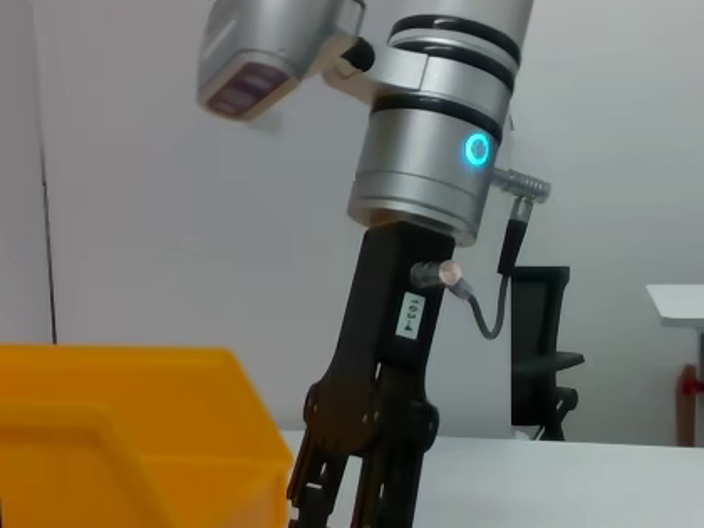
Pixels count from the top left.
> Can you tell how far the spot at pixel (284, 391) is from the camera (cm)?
around 88 cm
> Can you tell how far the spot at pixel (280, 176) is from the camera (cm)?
around 86 cm
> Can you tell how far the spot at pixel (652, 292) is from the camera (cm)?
around 247 cm
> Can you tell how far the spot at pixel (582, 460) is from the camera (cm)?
around 74 cm
